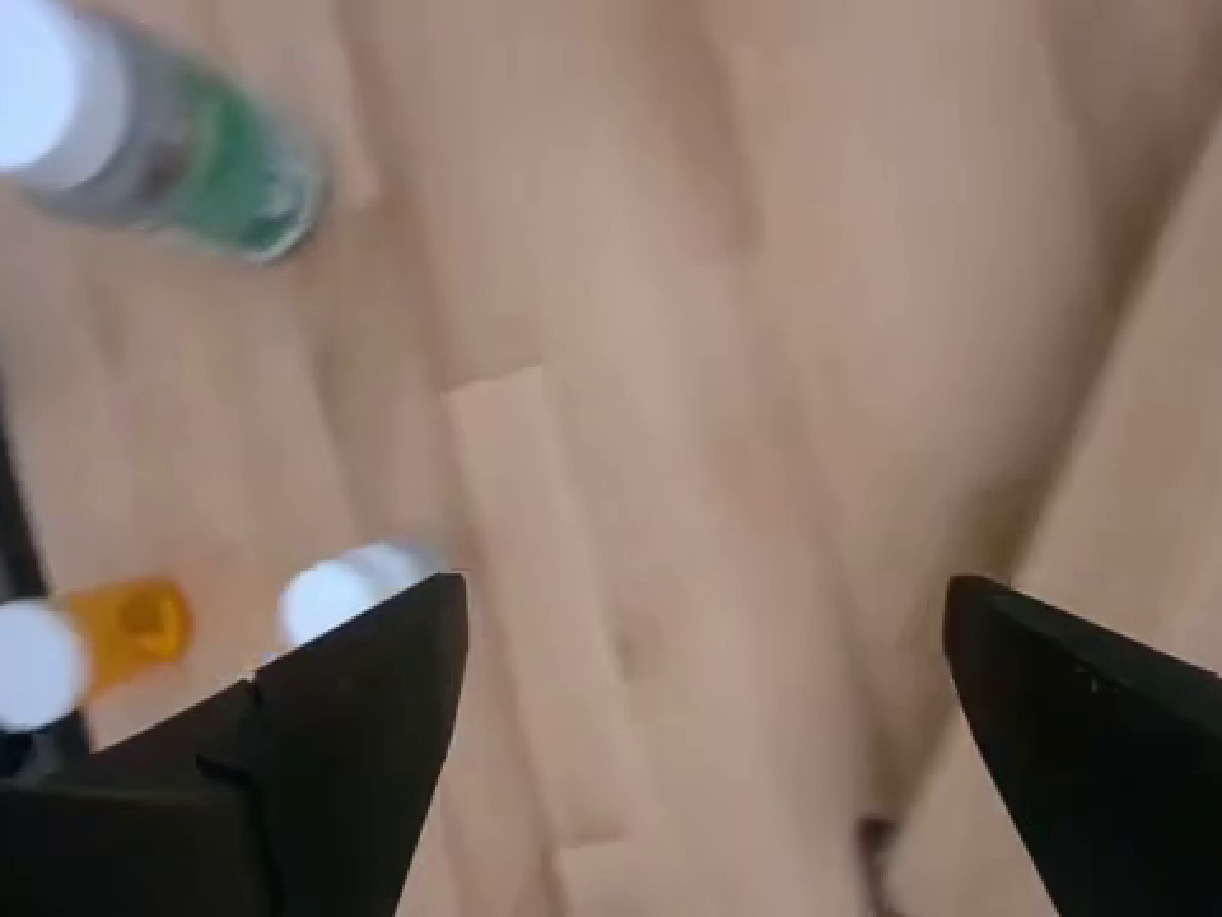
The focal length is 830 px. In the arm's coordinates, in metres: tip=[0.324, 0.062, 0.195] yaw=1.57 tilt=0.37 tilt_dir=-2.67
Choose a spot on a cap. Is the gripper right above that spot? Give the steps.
Cap: at (19, 80)
Where the gripper would land: (761, 495)
Offset right in the picture ≈ -0.193 m
Offset up in the picture ≈ 0.116 m
Picture right, in the arm's axes = (cos(yaw), sin(yaw)) = (cos(1.57), sin(1.57)) = (0.001, 1.000)
Picture up, in the arm's axes = (-sin(yaw), cos(yaw)) = (-1.000, 0.001)
Move = offset right × picture right + offset up × picture up = -0.193 × (0.001, 1.000) + 0.116 × (-1.000, 0.001) = (-0.116, -0.193) m
Goal = tip + move = (0.324, 0.062) + (-0.116, -0.193) = (0.208, -0.131) m
Length of the move = √((-0.116)² + (-0.193)²) = 0.225 m
Lined up (within 0.02 m)? 0.225 ≥ 0.02, so no
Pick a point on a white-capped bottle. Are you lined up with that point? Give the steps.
White-capped bottle: at (75, 110)
Where the gripper would land: (761, 495)
Offset right in the picture ≈ -0.179 m
Offset up in the picture ≈ 0.109 m
Picture right, in the arm's axes = (cos(yaw), sin(yaw)) = (cos(1.57), sin(1.57)) = (0.001, 1.000)
Picture up, in the arm's axes = (-sin(yaw), cos(yaw)) = (-1.000, 0.001)
Move = offset right × picture right + offset up × picture up = -0.179 × (0.001, 1.000) + 0.109 × (-1.000, 0.001) = (-0.109, -0.179) m
Goal = tip + move = (0.324, 0.062) + (-0.109, -0.179) = (0.215, -0.117) m
Length of the move = √((-0.109)² + (-0.179)²) = 0.210 m
Lined up (within 0.02 m)? 0.210 ≥ 0.02, so no
